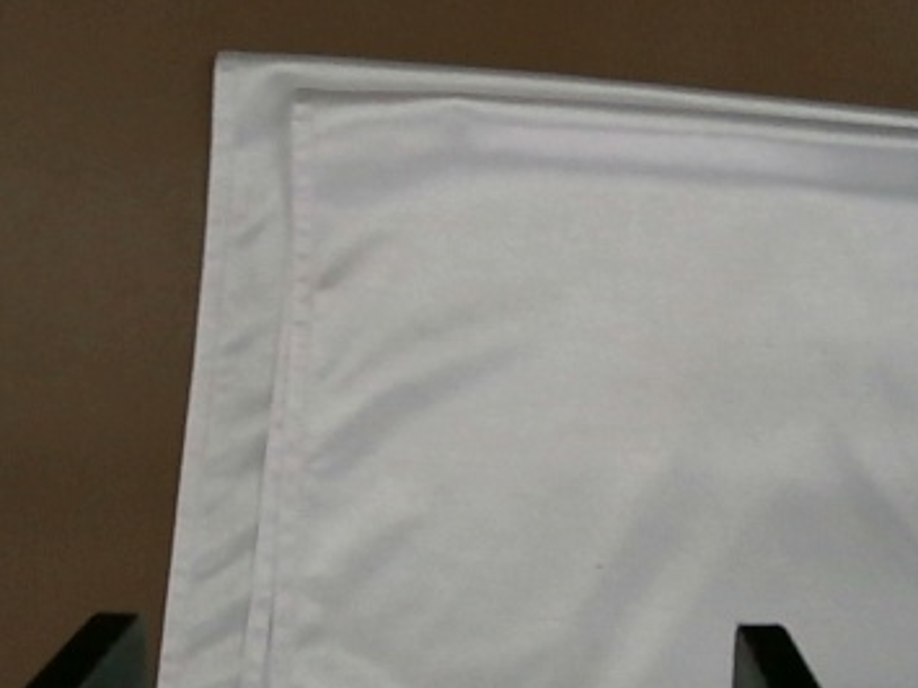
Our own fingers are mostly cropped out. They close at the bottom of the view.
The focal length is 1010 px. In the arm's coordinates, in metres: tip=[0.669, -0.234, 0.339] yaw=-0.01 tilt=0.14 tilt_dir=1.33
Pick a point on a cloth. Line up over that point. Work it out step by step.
Cloth: at (585, 376)
Where the gripper would land: (465, 444)
Error right in the picture ≈ 0.062 m
Error up in the picture ≈ 0.034 m
Picture right, in the arm's axes = (cos(yaw), sin(yaw)) = (cos(-0.01), sin(-0.01)) = (1.000, -0.010)
Picture up, in the arm's axes = (-sin(yaw), cos(yaw)) = (0.010, 1.000)
Move = error right · picture right + error up · picture up = 0.062 · (1.000, -0.010) + 0.034 · (0.010, 1.000) = (0.062, 0.033) m
New position = tip + move = (0.669, -0.234) + (0.062, 0.033) = (0.731, -0.201) m
Length of the move = √(0.062² + 0.033²) = 0.070 m
Lined up already (within 0.02 m)? 0.070 ≥ 0.02, so no
